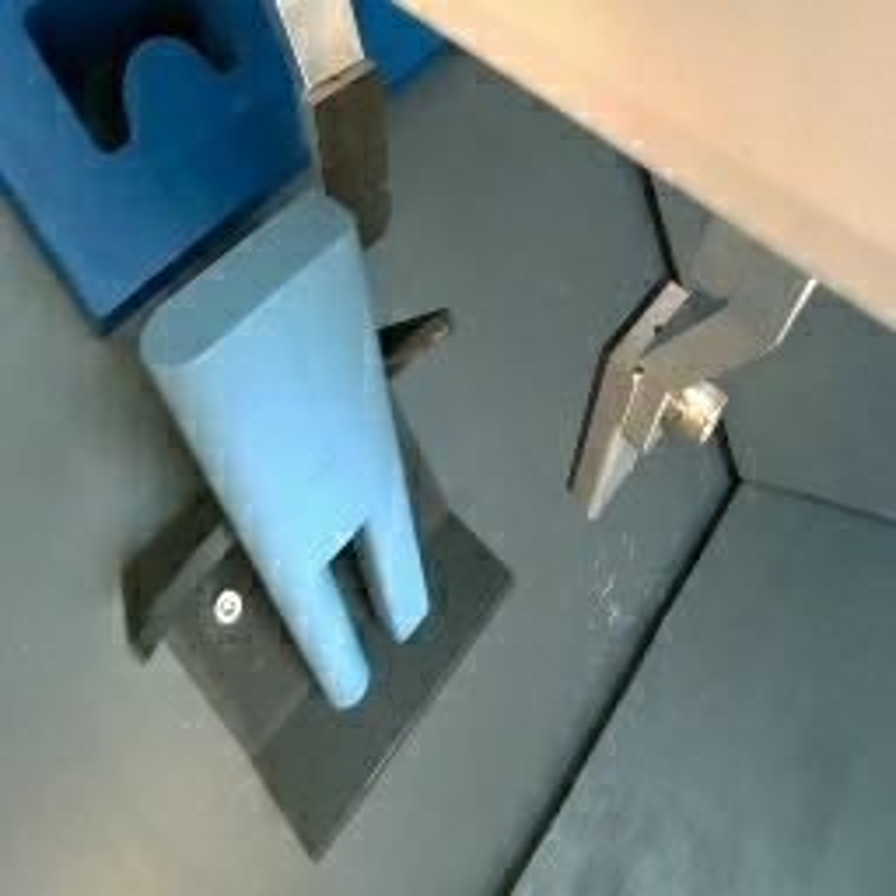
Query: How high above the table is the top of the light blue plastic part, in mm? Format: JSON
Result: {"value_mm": 110}
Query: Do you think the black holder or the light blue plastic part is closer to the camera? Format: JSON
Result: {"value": "light blue plastic part"}
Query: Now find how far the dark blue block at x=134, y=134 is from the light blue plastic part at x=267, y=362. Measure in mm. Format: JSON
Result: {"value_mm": 79}
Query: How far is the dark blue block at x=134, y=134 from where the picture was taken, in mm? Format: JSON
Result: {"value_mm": 156}
